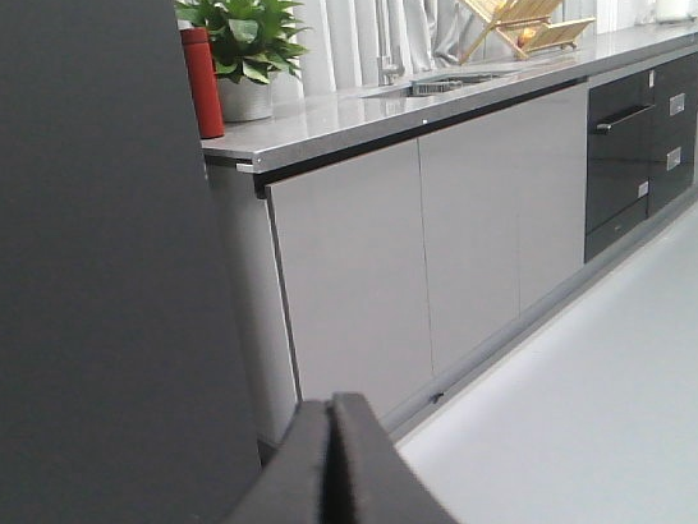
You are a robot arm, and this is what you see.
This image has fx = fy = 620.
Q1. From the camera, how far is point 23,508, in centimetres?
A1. Around 80 cm.

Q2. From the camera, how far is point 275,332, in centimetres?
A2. Around 130 cm.

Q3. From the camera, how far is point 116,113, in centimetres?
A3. Around 81 cm.

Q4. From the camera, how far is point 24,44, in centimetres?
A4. Around 71 cm.

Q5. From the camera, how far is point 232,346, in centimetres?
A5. Around 100 cm.

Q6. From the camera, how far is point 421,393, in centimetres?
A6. Around 170 cm.

